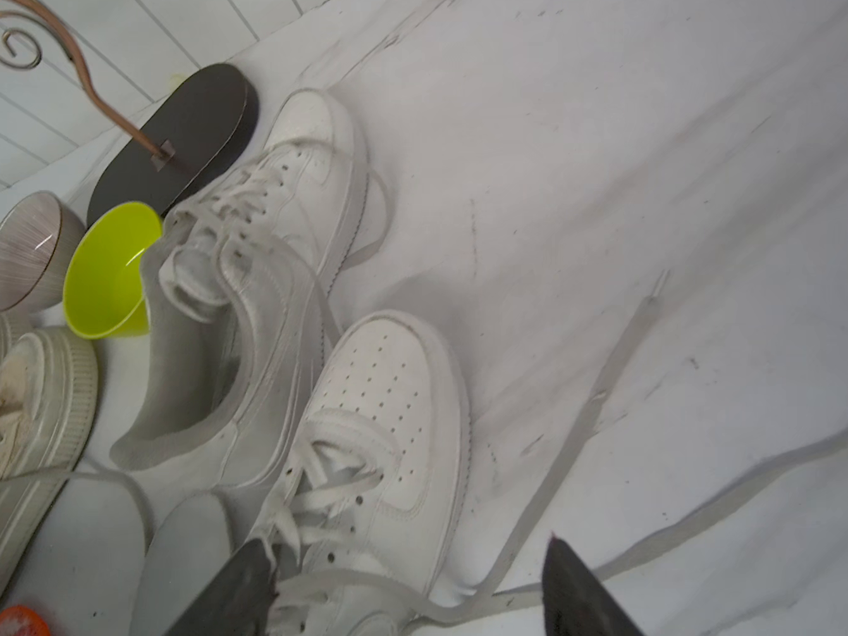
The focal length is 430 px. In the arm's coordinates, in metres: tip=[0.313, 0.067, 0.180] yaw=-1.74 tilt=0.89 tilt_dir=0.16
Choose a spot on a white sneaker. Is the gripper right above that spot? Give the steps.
White sneaker: pixel (360, 508)
Spot straight below the gripper: (514, 521)
Offset right in the image ~ -0.062 m
Offset up in the image ~ 0.007 m
Image right, in the arm's axes = (cos(yaw), sin(yaw)) = (cos(-1.74), sin(-1.74)) = (-0.168, -0.986)
Image up, in the arm's axes = (-sin(yaw), cos(yaw)) = (0.986, -0.168)
Move = offset right * image right + offset up * image up = -0.062 * (-0.168, -0.986) + 0.007 * (0.986, -0.168) = (0.017, 0.060) m
New position = tip + move = (0.313, 0.067) + (0.017, 0.060) = (0.330, 0.127) m
Length of the move = sqrt(0.017**2 + 0.060**2) = 0.062 m
Lined up (within 0.02 m)? 0.062 >= 0.02, so no
